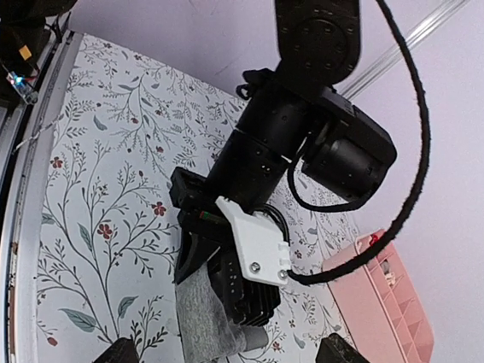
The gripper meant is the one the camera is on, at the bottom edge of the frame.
which way to nudge the arm for the grey cloth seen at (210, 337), left or right
left
For alignment with the pink divided tray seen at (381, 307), is a rightward move of the end effector required? Answer yes or no.
yes
In the approach direction, what's the distance between the fingertips and the pink divided tray? Give it in cm.
22.2 cm
From the tips of the fingers, how far forward along the approach axis is the grey cloth? Give it in cm.
10.0 cm
